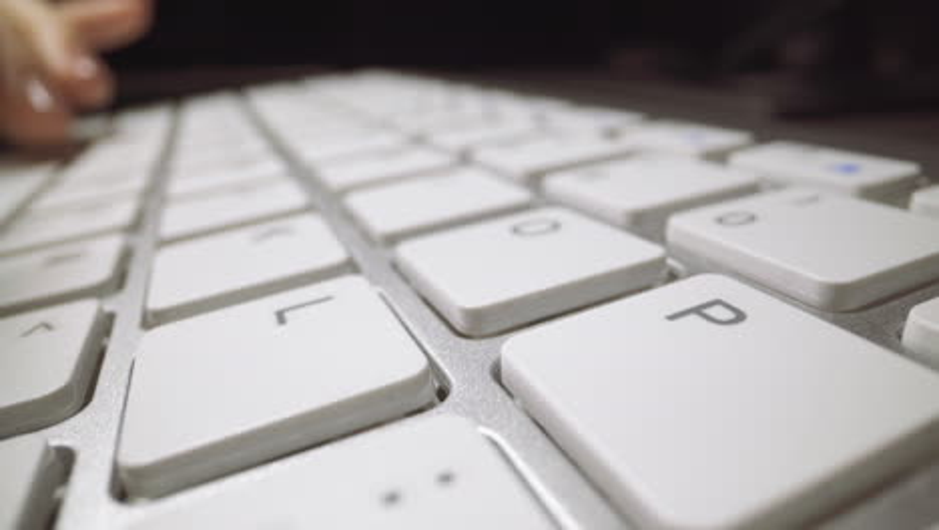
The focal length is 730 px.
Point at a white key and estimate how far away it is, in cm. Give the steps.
Location: (263, 382)
Edges: (123, 434), (408, 338)
Apparent size = sqrt((408 - 123)^2 + (434 - 338)^2) = 301 px
True size: about 1.4 cm
Distance from the camera = focal length * true size / apparent size = 730 * 1.4 / 301 = 3.4 cm
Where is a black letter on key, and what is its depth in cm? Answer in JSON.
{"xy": [711, 316], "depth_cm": 3.5}
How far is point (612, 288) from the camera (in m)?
0.041
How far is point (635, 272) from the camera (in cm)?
4.2
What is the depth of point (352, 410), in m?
0.032
